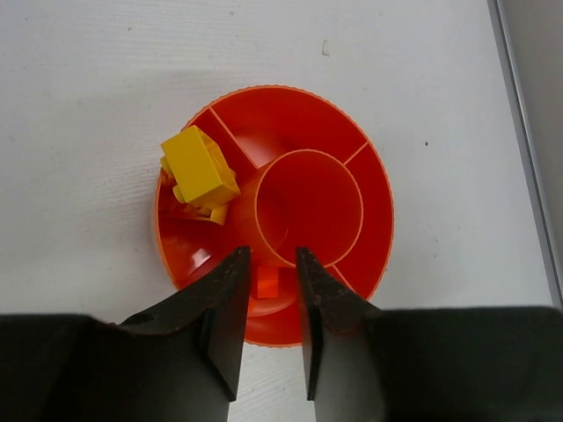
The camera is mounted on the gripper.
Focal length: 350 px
Query: What's the length of the vector from the spot at (508, 244) to the spot at (390, 224) (m)? Answer in JSON.
Result: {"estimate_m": 0.280}
Query: The spot at (508, 244) or the spot at (309, 213), which one's closer? Answer in JSON.
Result: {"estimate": "spot at (309, 213)"}
Query: How far does the spot at (205, 385) sit from the spot at (309, 213) (m)? Answer in JSON.
Result: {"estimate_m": 0.169}
